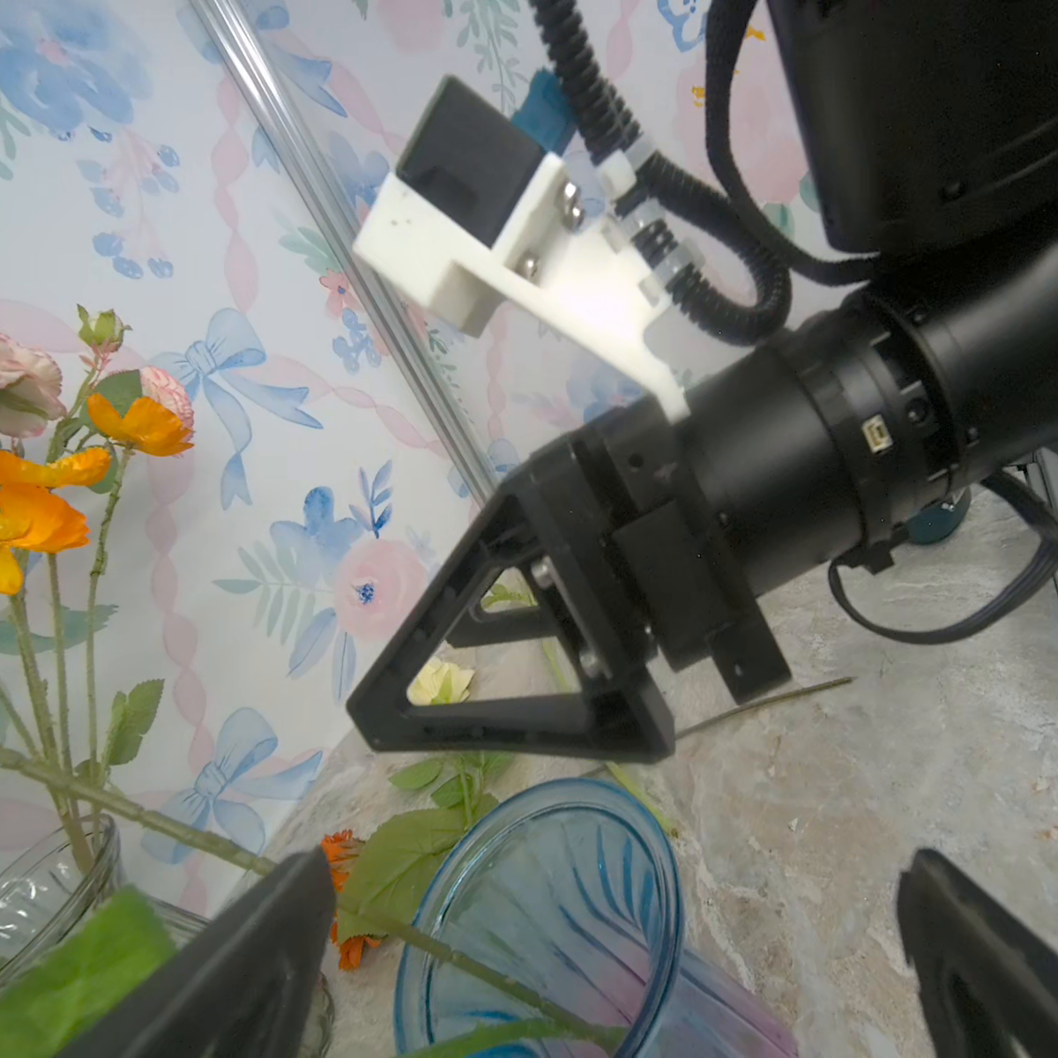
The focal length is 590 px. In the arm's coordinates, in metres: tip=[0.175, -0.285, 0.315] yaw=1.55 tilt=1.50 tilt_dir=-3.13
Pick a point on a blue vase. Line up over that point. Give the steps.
Blue vase: at (553, 897)
Spot straight below the gripper: below the picture
Gap right in the picture ~ -0.077 m
Gap up in the picture ~ 0.072 m
Picture right, in the arm's axes = (cos(yaw), sin(yaw)) = (cos(1.55), sin(1.55)) = (0.021, 1.000)
Picture up, in the arm's axes = (-sin(yaw), cos(yaw)) = (-1.000, 0.021)
Move = gap right * picture right + gap up * picture up = -0.077 * (0.021, 1.000) + 0.072 * (-1.000, 0.021) = (-0.074, -0.075) m
Target = tip + move = (0.175, -0.285) + (-0.074, -0.075) = (0.101, -0.360) m
Length of the move = sqrt((-0.074)**2 + (-0.075)**2) = 0.105 m
Lined up to begin with (within 0.02 m)? 0.105 >= 0.02, so no
